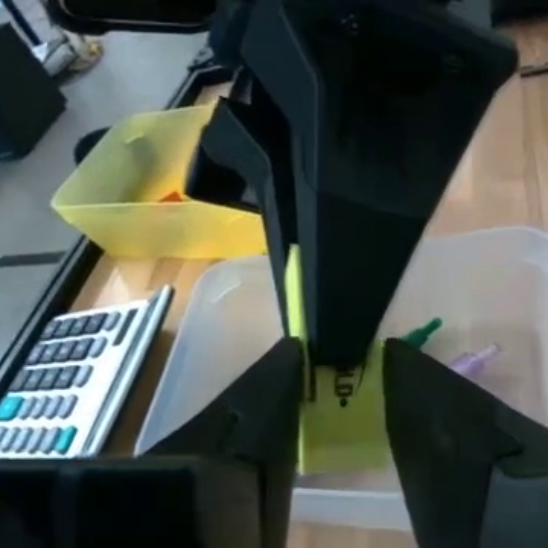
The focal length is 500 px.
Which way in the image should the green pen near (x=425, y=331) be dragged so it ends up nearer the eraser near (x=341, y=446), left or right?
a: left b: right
a
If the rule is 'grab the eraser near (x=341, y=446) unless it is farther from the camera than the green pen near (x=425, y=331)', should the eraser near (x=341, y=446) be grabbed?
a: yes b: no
a
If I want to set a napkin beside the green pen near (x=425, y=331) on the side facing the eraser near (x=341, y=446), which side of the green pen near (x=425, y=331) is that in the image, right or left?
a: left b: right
a
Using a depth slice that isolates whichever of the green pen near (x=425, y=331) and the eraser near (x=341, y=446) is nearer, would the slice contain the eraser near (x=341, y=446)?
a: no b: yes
b
